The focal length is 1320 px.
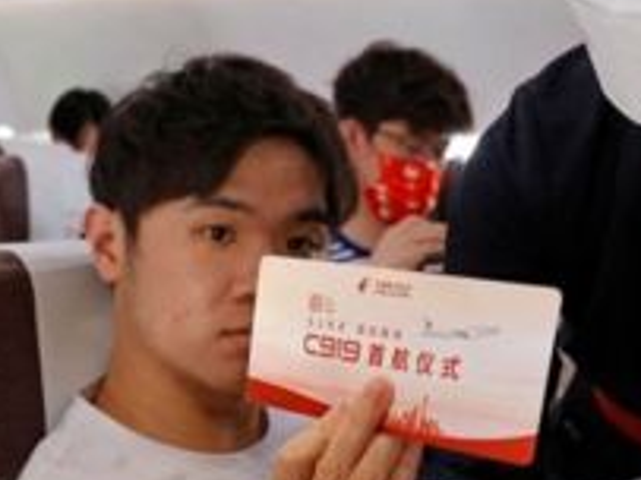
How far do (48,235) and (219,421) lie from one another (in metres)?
4.92

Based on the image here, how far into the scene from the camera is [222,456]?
198 centimetres

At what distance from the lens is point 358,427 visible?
3.94 ft

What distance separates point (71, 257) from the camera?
227 cm

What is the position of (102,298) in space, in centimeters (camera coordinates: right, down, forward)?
(-37, 10, 225)

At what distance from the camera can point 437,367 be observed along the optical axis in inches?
46.8

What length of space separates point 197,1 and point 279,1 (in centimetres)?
78

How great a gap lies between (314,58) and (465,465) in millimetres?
6622

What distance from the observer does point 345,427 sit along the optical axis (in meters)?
1.20

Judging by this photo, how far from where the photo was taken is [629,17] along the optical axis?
1.40 m

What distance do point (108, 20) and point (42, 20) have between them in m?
0.76

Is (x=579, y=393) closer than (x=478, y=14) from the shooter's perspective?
Yes

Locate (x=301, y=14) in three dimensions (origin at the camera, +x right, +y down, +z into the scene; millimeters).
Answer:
(-118, -1373, 7979)

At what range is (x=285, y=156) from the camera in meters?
2.02

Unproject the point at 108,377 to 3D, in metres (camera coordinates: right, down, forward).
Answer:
(-0.33, 0.21, 2.07)

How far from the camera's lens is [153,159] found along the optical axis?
2010 mm

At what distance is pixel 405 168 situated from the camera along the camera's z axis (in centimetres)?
387

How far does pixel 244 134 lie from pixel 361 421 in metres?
0.87

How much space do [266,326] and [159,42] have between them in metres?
8.12
